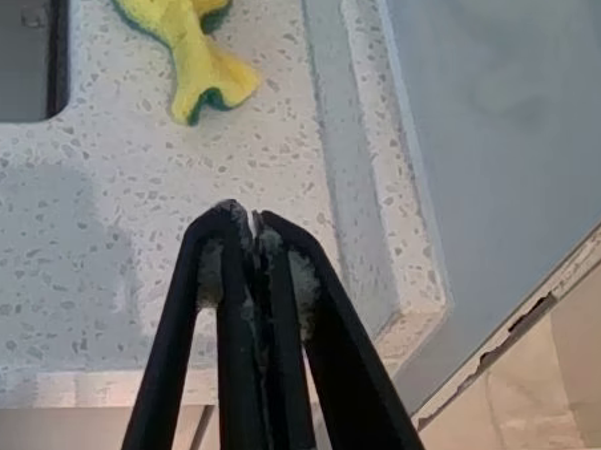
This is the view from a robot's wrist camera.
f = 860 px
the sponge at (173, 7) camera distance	34.0 cm
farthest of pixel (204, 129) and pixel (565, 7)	pixel (204, 129)
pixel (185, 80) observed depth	32.7 cm
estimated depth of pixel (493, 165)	25.7 cm
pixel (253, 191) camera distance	33.0 cm
